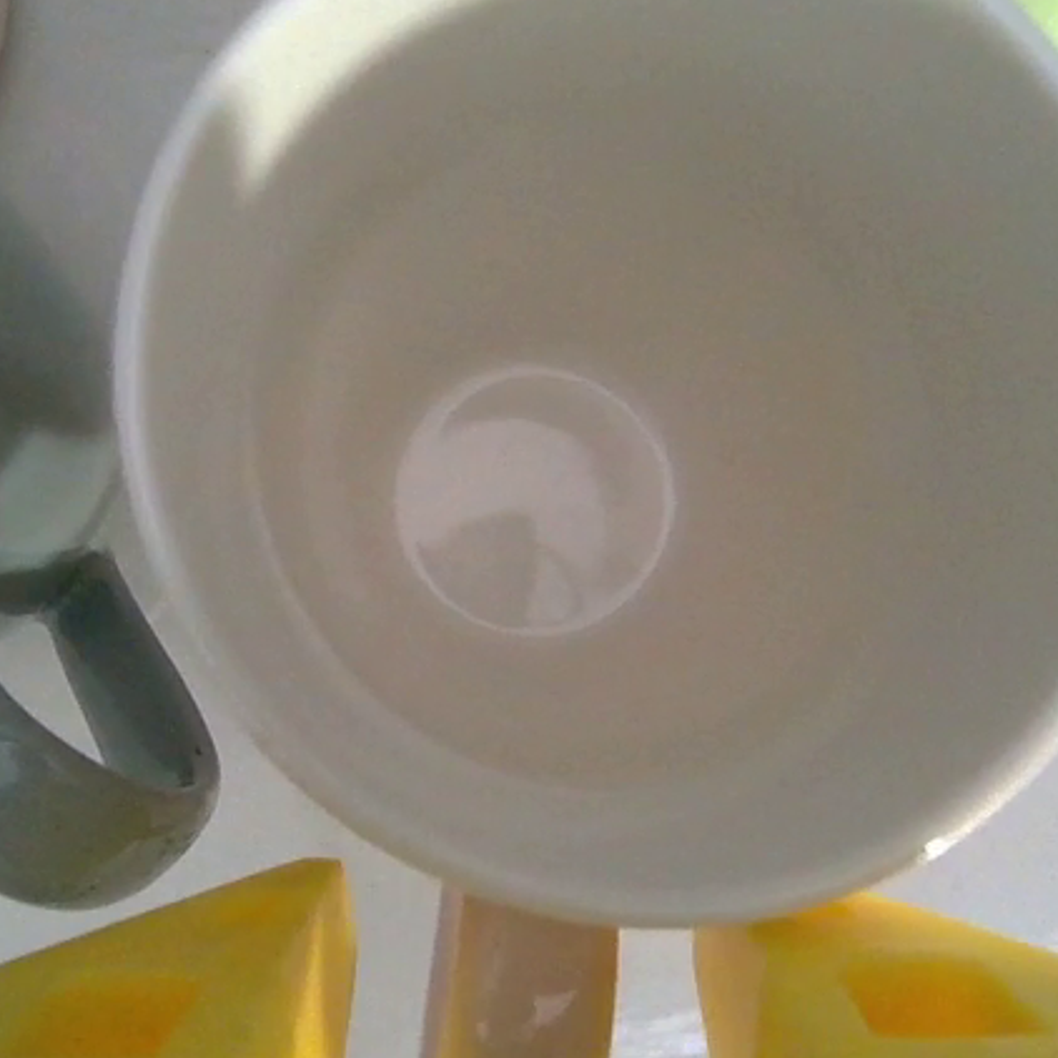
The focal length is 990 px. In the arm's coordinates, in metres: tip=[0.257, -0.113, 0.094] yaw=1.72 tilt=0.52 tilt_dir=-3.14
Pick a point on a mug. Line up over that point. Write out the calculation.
Mug: at (653, 377)
Spot straight below the gripper: (524, 907)
Error right in the picture ≈ 0.023 m
Error up in the picture ≈ 0.060 m
Picture right, in the arm's axes = (cos(yaw), sin(yaw)) = (cos(1.72), sin(1.72)) = (-0.149, 0.989)
Picture up, in the arm's axes = (-sin(yaw), cos(yaw)) = (-0.989, -0.149)
Move = error right · picture right + error up · picture up = 0.023 · (-0.149, 0.989) + 0.060 · (-0.989, -0.149) = (-0.063, 0.014) m
Target = tip + move = (0.257, -0.113) + (-0.063, 0.014) = (0.194, -0.099) m
Length of the move = √((-0.063)² + 0.014²) = 0.065 m
Lined up before the move (within 0.02 m)? 0.065 ≥ 0.02, so no
